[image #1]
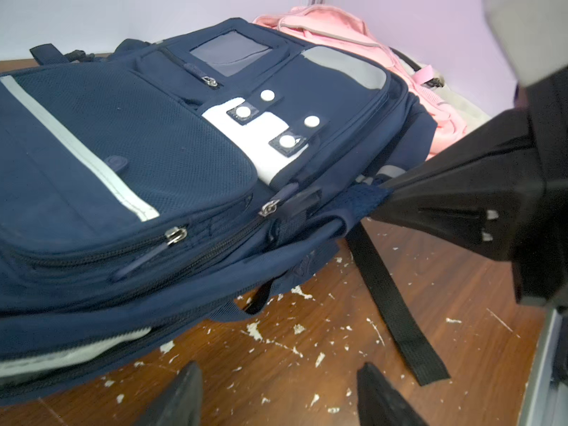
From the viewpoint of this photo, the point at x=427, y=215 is 0.14 metres away.
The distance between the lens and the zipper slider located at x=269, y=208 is 0.14 metres.
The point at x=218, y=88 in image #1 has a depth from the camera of 0.22 metres.
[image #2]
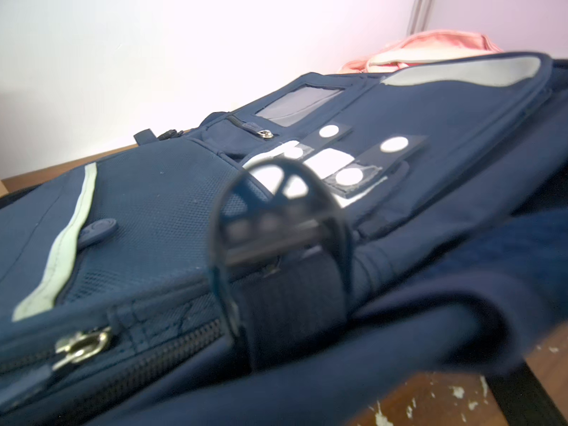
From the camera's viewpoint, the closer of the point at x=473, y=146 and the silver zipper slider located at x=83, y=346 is the silver zipper slider located at x=83, y=346.
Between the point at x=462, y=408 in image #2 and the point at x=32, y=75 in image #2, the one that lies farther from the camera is the point at x=32, y=75 in image #2.
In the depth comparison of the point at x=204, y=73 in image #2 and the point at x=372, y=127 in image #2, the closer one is the point at x=372, y=127 in image #2.
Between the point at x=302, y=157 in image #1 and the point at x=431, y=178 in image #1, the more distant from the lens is the point at x=302, y=157 in image #1.
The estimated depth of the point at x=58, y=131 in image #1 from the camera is 0.15 metres.
